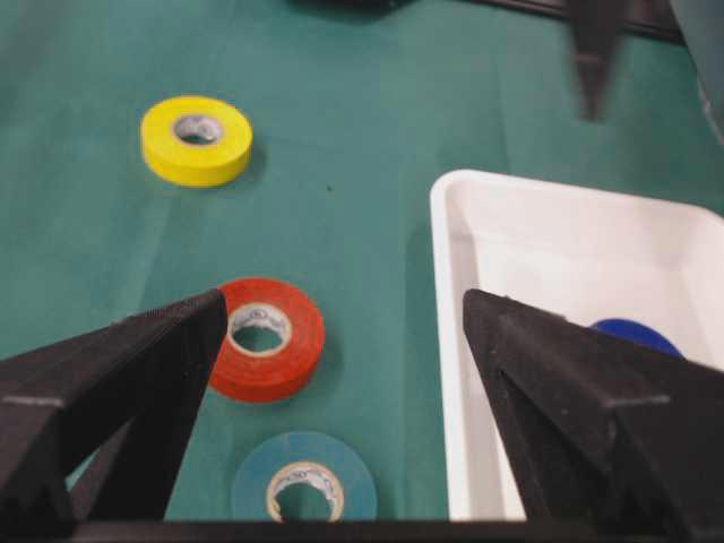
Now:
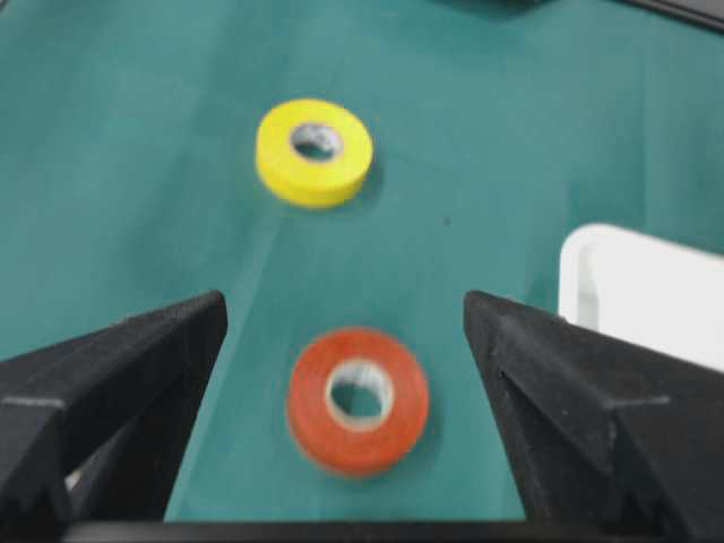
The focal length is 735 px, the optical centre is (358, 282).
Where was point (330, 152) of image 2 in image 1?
[213, 138]
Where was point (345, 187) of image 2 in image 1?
[230, 166]
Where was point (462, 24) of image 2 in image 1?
[325, 29]
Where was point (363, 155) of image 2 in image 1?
[244, 138]
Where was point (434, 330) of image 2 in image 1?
[326, 277]
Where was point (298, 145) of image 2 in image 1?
[181, 135]
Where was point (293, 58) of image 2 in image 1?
[172, 68]
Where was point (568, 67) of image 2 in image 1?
[425, 56]
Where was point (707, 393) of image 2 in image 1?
on the gripper
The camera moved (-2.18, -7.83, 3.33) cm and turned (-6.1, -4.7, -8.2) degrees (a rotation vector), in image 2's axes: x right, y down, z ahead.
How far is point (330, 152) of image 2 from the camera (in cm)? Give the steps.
Match in image 1: (213, 138)
Lens distortion: small
Corrected for the turn = (213, 138) rotated by (6.1, 4.7, 8.2) degrees = (299, 42)
Parallax in y = 42 - 152 = -110 px
Pixels from centre = 42 - 282 = -240 px
Depth = (focal length * move down - pixels from centre * move ahead) / parallax = (735 * (-7.83) - (-240) * 3.33) / (-110) = (-5755.05 - (-799.2)) / (-110) = -4955.85 / (-110) = 45.1 cm
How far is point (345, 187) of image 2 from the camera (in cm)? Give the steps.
Match in image 1: (230, 166)
Lens distortion: small
Corrected for the turn = (230, 166) rotated by (6.1, 4.7, 8.2) degrees = (313, 73)
Parallax in y = 73 - 187 = -114 px
Pixels from centre = 73 - 282 = -209 px
Depth = (focal length * move down - pixels from centre * move ahead) / parallax = (735 * (-7.83) - (-209) * 3.33) / (-114) = (-5755.05 - (-695.97)) / (-114) = -5059.08 / (-114) = 44.4 cm
